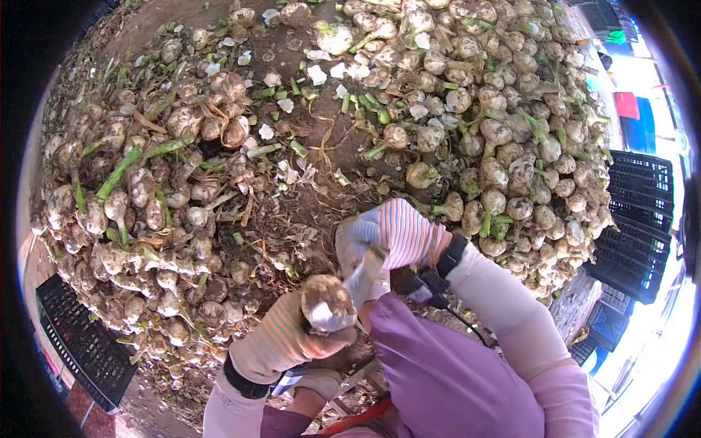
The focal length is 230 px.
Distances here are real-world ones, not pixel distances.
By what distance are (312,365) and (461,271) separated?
0.430 meters

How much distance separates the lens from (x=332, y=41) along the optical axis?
29.4 cm

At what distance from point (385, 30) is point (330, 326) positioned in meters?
0.464

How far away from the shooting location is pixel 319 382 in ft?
1.463

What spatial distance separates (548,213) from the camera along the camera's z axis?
32.2cm

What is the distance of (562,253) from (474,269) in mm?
319

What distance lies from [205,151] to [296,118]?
0.183 meters

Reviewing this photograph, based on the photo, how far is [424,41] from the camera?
28.5 centimetres

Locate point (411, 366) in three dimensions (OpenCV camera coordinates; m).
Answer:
(0.056, 0.144, 0.198)

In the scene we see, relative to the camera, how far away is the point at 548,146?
0.913 feet

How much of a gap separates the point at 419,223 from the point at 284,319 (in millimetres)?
197

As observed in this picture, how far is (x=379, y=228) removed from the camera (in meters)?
0.254

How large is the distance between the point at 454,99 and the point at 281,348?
0.453 meters

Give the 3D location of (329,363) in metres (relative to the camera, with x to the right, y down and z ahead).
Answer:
(-0.072, 0.343, 0.492)

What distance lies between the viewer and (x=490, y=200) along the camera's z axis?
37.1cm

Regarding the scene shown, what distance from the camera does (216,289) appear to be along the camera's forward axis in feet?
1.096

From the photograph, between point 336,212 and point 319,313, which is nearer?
point 319,313

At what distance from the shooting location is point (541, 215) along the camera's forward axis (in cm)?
32.9

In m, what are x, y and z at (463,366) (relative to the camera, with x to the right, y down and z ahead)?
(0.095, 0.124, 0.158)
